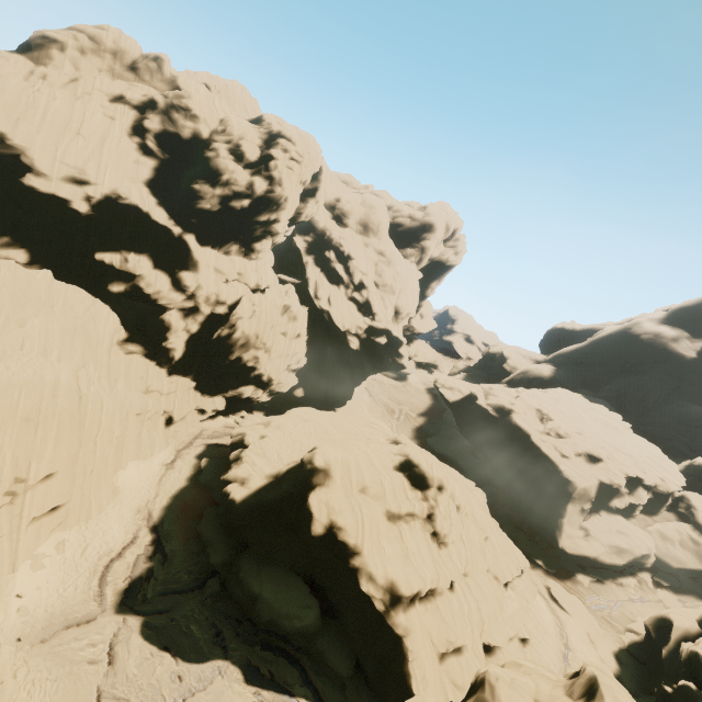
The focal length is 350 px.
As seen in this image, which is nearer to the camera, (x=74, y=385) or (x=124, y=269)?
(x=74, y=385)

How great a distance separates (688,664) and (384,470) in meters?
21.4

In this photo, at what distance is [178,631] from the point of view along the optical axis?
69.4ft

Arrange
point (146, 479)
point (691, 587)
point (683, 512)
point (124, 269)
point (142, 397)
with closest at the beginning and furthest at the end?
point (146, 479), point (142, 397), point (124, 269), point (691, 587), point (683, 512)

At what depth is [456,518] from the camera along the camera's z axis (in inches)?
1065

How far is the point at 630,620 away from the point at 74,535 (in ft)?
169

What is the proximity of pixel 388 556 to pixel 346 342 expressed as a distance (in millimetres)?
39832

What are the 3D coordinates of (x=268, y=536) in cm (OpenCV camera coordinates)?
(-611, 1372, 2591)

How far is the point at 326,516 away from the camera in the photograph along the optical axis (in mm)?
22422

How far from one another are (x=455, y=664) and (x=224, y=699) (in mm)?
14304

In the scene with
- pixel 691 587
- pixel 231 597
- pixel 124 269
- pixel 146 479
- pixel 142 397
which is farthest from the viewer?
pixel 691 587

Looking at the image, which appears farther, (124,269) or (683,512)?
(683,512)

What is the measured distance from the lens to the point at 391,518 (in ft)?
80.4

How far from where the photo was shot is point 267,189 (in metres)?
42.5

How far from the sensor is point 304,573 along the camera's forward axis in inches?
1018

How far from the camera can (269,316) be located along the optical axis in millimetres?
45250

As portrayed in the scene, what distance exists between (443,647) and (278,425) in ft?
75.8

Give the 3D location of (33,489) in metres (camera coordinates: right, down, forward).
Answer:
(-19.72, 8.62, 21.80)

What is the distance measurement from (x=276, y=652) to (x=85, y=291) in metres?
37.2

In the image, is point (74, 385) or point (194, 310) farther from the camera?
point (194, 310)

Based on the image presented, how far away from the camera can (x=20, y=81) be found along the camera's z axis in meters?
34.6

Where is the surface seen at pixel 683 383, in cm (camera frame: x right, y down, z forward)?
(6438, 626, 6788)

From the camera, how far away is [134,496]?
29.5 m
